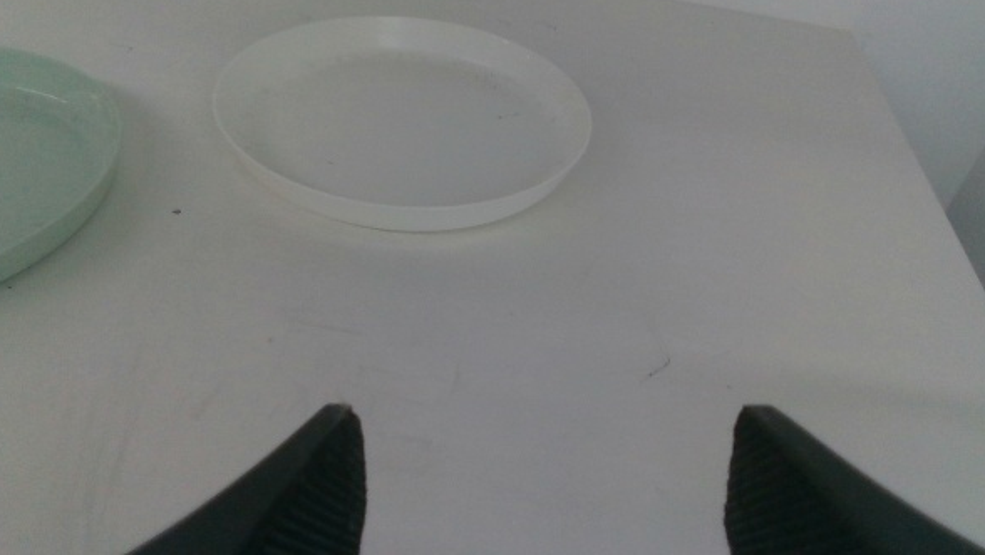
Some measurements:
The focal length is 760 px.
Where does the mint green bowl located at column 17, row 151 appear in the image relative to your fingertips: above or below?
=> Above
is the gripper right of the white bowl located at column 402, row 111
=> Yes
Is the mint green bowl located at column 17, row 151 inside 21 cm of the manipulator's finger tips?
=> No
